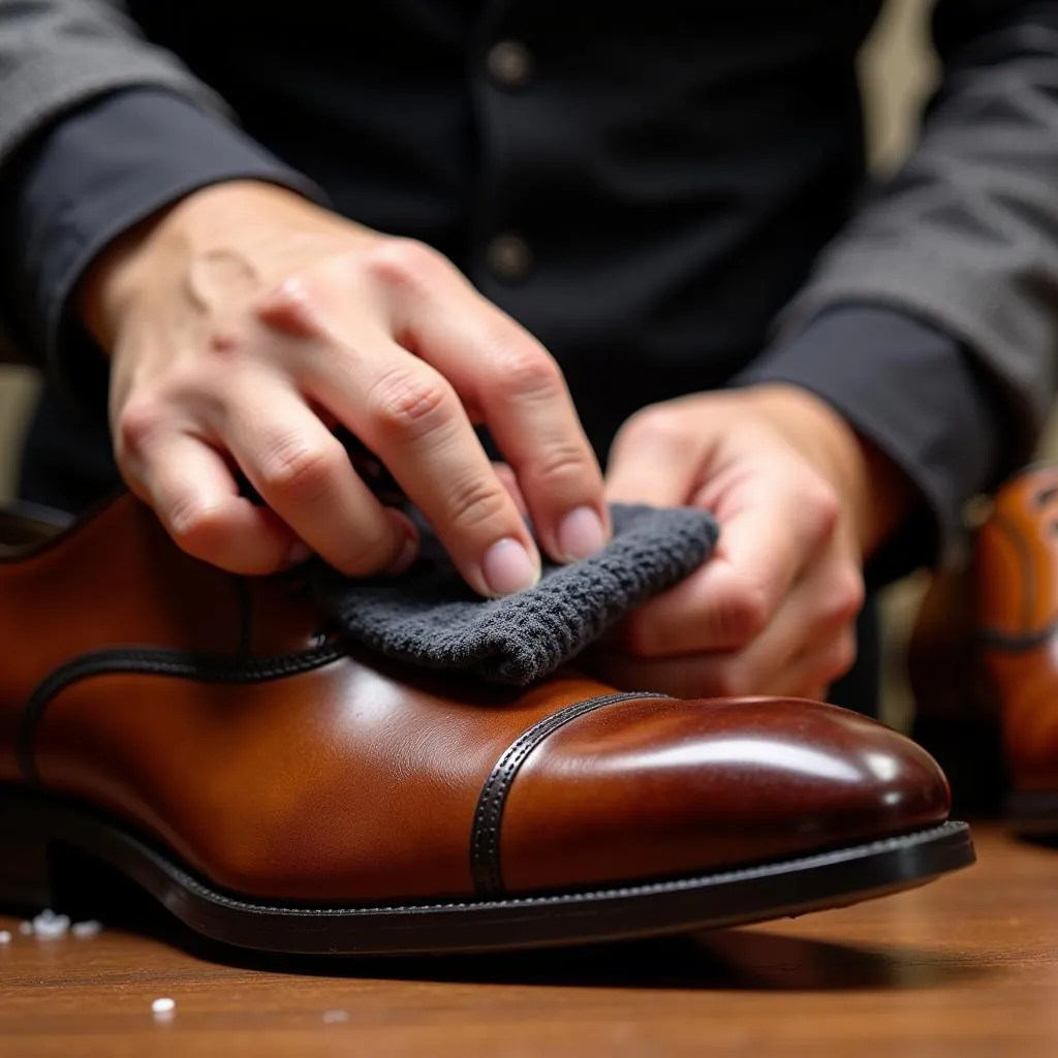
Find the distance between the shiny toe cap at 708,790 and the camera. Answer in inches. It's 17.7 inches away.
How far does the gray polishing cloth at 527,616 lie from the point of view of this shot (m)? About 0.497 metres.
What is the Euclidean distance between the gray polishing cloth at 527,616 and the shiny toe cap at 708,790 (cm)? I get 6.9 centimetres.
